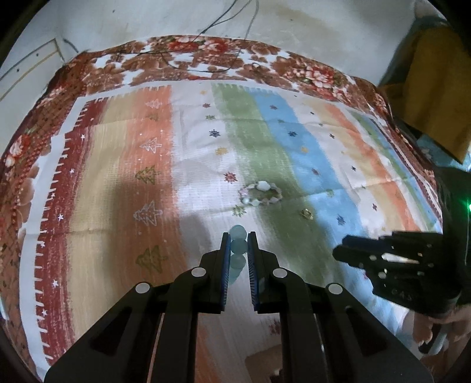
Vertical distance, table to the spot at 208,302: 15.7 centimetres
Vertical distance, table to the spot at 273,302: 16.2 centimetres
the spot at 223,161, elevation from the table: 0.0 centimetres
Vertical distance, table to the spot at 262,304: 16.1 centimetres
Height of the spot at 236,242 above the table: 11.9 centimetres
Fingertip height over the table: 10.7 centimetres
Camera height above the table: 23.3 centimetres
